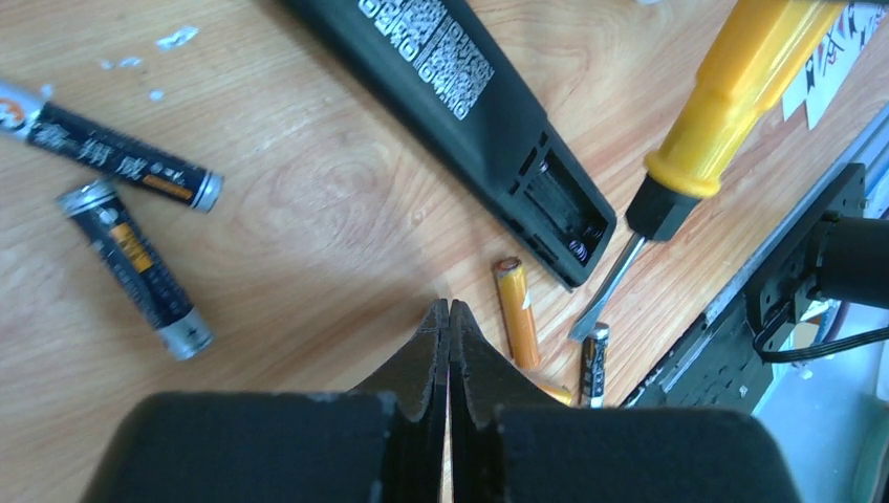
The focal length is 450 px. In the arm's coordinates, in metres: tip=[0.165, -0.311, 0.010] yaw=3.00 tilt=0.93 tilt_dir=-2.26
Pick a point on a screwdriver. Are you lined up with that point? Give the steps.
Screwdriver: at (773, 30)
Going straight down, the gripper lands at: (440, 305)
Error right in the image: about 0.018 m
Error up in the image: about 0.069 m
Image right, in the arm's axes = (cos(yaw), sin(yaw)) = (cos(3.00), sin(3.00)) = (-0.990, 0.141)
Image up, in the arm's axes = (-sin(yaw), cos(yaw)) = (-0.141, -0.990)
Move = error right * image right + error up * image up = 0.018 * (-0.990, 0.141) + 0.069 * (-0.141, -0.990) = (-0.028, -0.066) m
Goal = tip + move = (0.165, -0.311) + (-0.028, -0.066) = (0.137, -0.377) m
Length of the move = sqrt((-0.028)^2 + (-0.066)^2) = 0.072 m
Lined up (within 0.02 m)? 0.072 >= 0.02, so no
